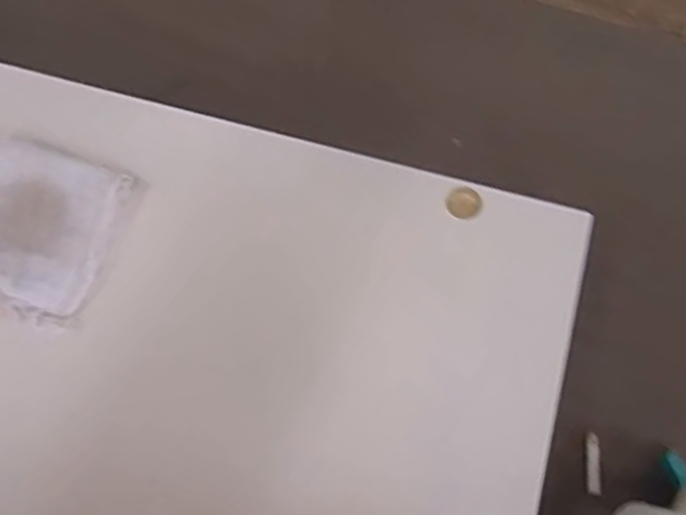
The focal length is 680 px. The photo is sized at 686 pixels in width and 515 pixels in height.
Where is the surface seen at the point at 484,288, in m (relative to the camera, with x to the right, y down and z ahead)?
(0.131, 0.030, 0.618)

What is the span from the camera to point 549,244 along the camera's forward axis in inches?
24.15

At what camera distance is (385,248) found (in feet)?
2.154

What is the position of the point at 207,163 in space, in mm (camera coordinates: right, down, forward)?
(-129, -88, 661)

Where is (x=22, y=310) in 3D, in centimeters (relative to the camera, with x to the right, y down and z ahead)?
(-26.8, 4.6, 57.4)

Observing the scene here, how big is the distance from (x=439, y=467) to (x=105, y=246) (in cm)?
35.2

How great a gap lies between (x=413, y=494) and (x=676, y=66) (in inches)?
28.17

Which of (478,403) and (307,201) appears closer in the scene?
(478,403)

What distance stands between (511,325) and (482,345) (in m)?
0.033

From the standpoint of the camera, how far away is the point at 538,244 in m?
0.613

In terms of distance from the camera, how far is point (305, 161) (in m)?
0.672

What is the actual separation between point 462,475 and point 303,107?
62.3 centimetres

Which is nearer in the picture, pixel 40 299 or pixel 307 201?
pixel 40 299

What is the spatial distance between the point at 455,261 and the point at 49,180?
37.9 centimetres

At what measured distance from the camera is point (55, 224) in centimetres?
61.8

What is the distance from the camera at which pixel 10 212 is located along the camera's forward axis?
2.018 feet

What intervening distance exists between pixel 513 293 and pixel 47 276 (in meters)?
0.409

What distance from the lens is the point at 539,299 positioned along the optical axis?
594 millimetres

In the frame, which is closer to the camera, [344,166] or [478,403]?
[478,403]

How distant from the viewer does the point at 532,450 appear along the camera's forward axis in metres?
0.550

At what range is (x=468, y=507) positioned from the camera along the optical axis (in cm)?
55.3
